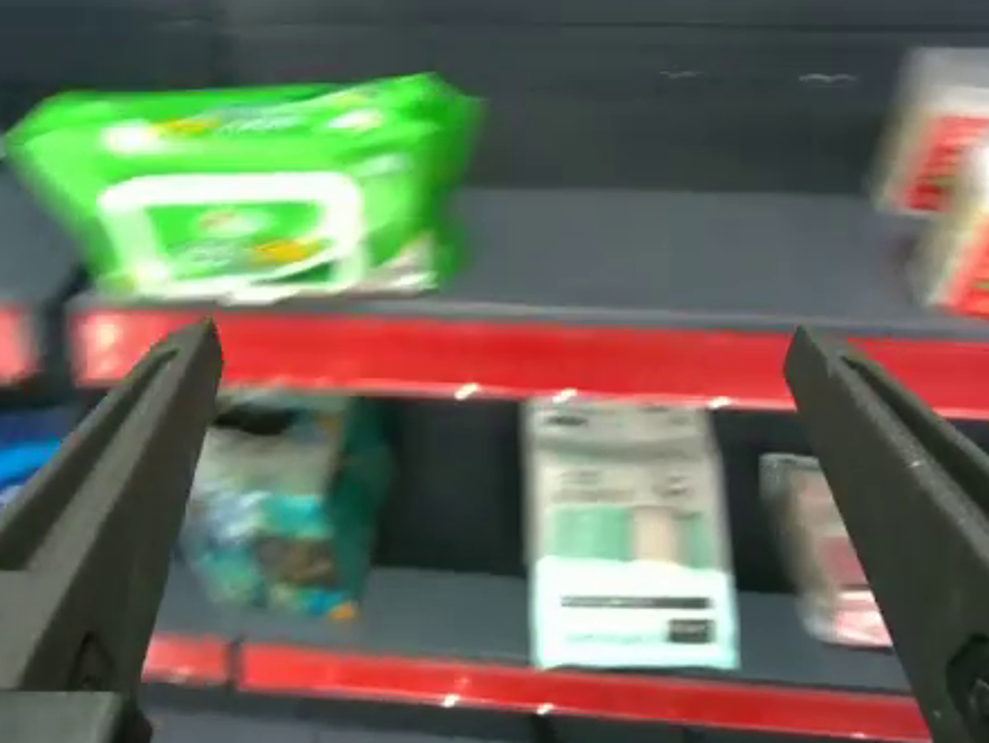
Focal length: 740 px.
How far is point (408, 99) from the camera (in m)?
0.355
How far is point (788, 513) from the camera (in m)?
0.750
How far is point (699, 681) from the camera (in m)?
0.639
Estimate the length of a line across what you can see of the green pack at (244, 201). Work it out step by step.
Actual span ≈ 11.1 cm
Edge pixels: (239, 88), (250, 302)
Span in pixels = √((250 - 239)² + (302 - 88)²) = 214 px
